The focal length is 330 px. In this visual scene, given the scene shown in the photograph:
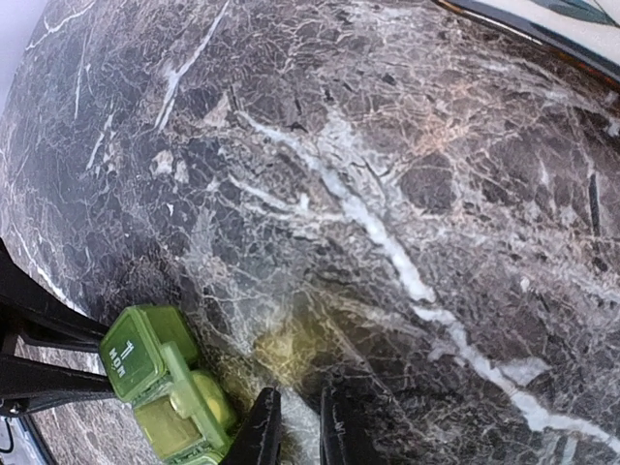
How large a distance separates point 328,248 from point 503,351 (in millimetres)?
60

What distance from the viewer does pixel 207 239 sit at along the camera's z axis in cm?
12.2

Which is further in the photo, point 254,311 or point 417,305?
point 254,311

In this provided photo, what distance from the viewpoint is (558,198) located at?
0.070m

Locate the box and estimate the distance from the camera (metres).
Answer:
(165,387), 0.101 metres

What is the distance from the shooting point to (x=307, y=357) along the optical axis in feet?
0.334

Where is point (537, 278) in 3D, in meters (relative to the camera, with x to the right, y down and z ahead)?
(0.063, 0.012, 0.072)

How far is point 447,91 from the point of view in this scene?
0.085 meters

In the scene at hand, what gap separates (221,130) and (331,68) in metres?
0.049

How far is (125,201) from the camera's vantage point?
15.0 cm

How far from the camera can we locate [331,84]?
10.2 cm

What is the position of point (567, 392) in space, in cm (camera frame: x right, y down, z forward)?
(7.4, 4.5, 6.5)

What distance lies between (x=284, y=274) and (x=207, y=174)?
0.166ft

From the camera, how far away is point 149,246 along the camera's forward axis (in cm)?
13.9

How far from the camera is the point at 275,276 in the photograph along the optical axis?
108 mm

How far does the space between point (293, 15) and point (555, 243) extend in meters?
0.120

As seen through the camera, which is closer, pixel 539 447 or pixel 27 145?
pixel 539 447

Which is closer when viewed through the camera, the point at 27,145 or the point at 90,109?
the point at 90,109
